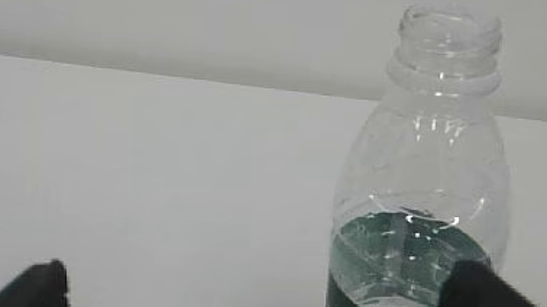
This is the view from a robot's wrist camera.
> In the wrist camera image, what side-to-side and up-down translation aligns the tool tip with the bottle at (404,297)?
5.0cm to the right, 6.5cm down
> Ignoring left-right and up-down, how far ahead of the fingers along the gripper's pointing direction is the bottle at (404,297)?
8.1cm
